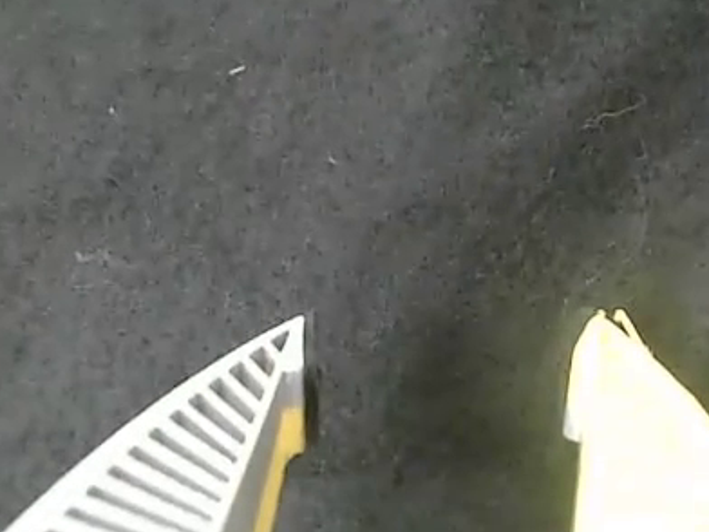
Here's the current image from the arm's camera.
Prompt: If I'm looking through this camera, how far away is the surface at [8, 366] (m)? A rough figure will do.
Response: 0.16 m.

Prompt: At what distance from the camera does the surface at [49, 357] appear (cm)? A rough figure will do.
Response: 15 cm.

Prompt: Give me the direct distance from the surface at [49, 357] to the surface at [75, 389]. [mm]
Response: 8 mm.

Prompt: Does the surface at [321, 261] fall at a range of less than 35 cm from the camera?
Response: Yep.

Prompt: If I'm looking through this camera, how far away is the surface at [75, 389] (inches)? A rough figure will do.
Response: 6 in.

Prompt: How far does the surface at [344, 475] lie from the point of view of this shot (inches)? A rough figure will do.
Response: 6 in.

